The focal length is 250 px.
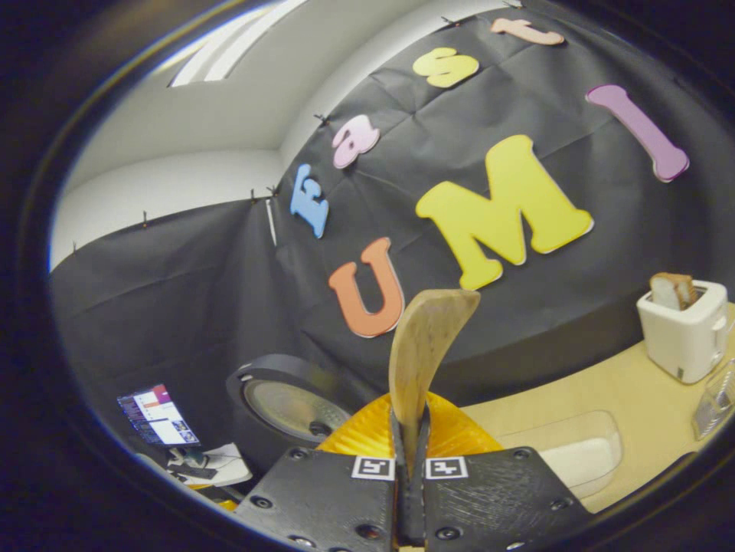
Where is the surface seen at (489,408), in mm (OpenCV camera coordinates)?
(332, 417, 554)

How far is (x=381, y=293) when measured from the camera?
2.688ft

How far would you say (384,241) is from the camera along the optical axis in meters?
0.79

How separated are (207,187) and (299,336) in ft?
5.02

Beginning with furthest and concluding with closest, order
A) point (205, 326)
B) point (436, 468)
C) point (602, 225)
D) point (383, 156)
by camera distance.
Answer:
point (205, 326) > point (383, 156) > point (602, 225) > point (436, 468)

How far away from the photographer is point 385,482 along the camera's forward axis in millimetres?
52

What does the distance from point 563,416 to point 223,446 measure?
4.310ft

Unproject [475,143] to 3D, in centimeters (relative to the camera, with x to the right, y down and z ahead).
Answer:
(25.9, -40.1, 53.3)

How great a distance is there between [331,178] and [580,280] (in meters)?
0.93

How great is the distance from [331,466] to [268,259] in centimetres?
117.4

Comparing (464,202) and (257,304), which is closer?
(464,202)

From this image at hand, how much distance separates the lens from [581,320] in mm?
414

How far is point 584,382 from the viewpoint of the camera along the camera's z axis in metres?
0.38

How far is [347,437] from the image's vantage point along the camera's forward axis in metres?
0.09

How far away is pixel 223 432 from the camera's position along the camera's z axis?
80.3 cm

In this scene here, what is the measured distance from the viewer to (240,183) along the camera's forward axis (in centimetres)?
163.0

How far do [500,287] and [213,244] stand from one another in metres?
1.24

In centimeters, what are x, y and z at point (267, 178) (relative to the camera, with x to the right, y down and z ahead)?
(-78.0, -84.9, 169.2)

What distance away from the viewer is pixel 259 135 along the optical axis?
1.78m

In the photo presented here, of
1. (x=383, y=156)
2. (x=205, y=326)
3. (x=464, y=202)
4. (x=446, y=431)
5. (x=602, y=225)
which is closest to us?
(x=446, y=431)

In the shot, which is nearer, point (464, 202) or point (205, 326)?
point (464, 202)

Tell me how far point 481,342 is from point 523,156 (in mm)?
548

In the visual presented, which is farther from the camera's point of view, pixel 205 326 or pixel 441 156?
pixel 205 326
